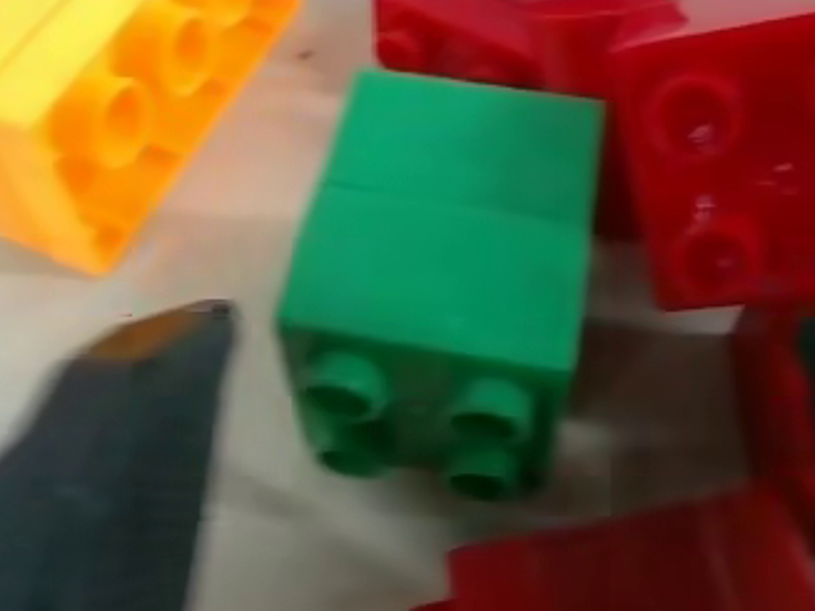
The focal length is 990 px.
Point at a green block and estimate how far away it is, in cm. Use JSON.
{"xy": [432, 307], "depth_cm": 10.2}
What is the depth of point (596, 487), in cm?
11.9
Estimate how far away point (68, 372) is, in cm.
8.2
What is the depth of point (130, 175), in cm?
13.5
